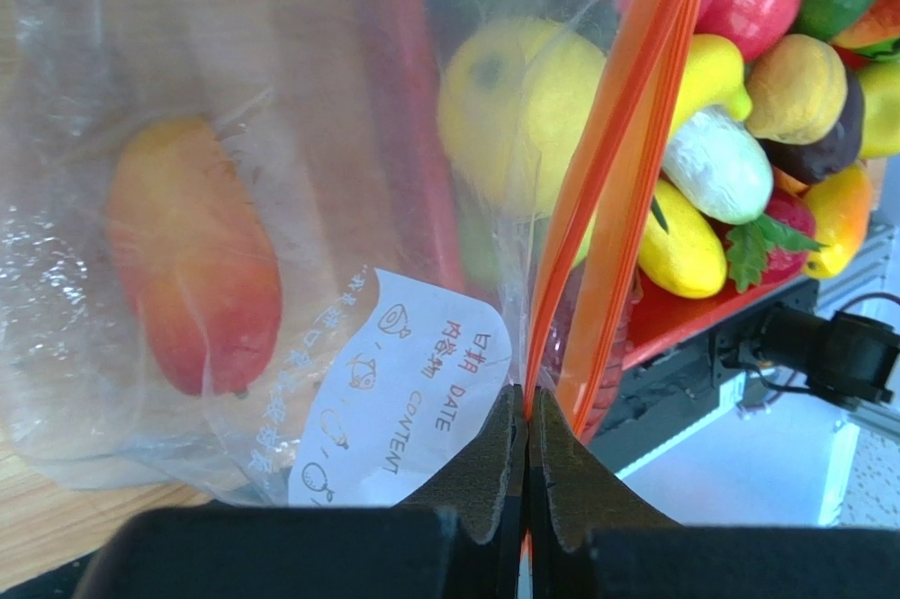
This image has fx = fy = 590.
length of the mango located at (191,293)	0.126 meters.
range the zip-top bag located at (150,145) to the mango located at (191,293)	0.069 meters.
